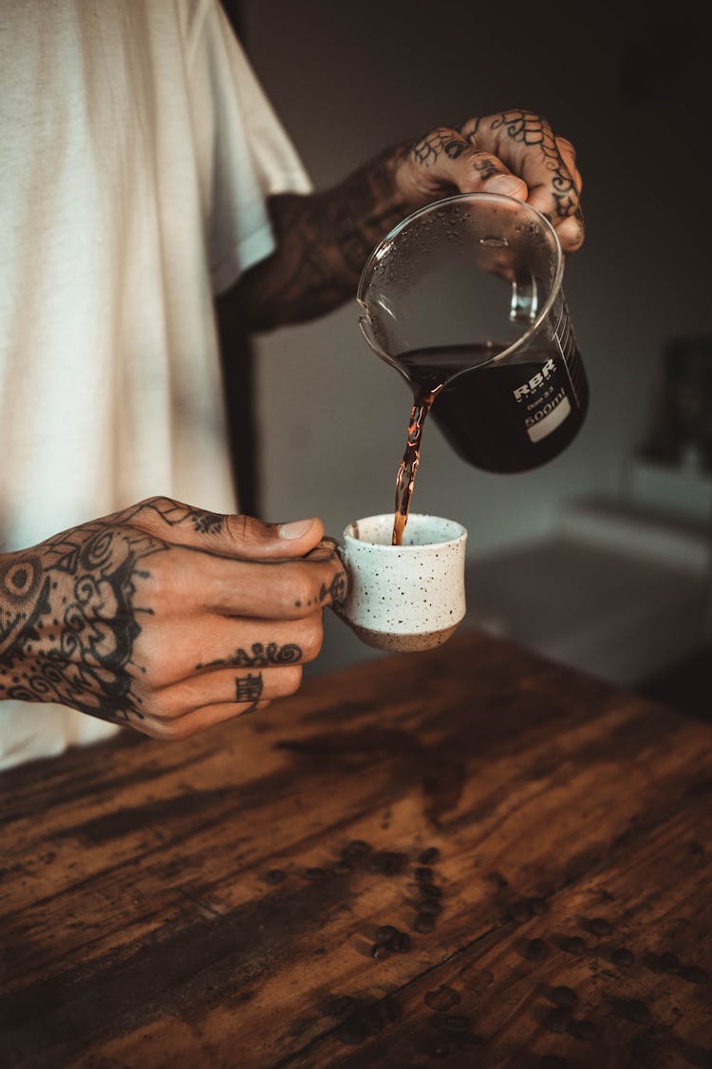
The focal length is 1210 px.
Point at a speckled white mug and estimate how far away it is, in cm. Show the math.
Position in the image: (403, 582)
Endpoints: (397, 650), (411, 514)
Size in pixels = √((411 - 397)² + (650 - 514)²) = 137 px
Actual size ≈ 5.9 cm
Distance = focal length · actual size / size in pixels = 1210 · 5.9 / 137 = 52.1 cm
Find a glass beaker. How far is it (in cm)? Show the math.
Position in the image: (480, 326)
Endpoints: (427, 206), (538, 463)
Size in pixels = √((538 - 427)² + (463 - 206)²) = 280 px
Actual size ≈ 12.9 cm
Distance = focal length · actual size / size in pixels = 1210 · 12.9 / 280 = 55.7 cm
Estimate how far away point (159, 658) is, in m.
0.466
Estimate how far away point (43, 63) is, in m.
0.571
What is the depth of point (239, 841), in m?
0.545
